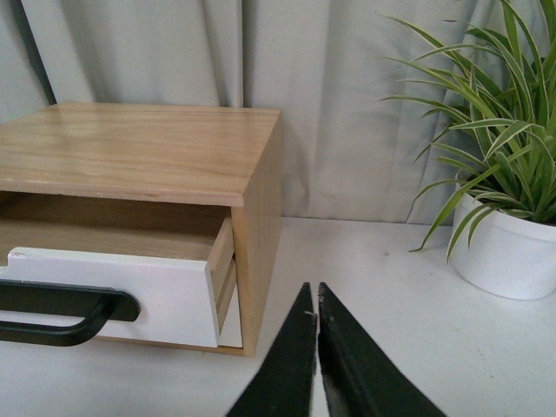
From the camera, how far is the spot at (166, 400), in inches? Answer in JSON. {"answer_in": 13.7}
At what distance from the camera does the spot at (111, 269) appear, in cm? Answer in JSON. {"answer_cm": 22.8}
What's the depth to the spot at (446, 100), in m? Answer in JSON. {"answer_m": 0.472}
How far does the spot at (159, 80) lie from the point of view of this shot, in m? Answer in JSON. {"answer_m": 0.520}
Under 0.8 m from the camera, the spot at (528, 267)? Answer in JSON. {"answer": true}
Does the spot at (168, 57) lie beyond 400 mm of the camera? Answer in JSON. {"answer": true}
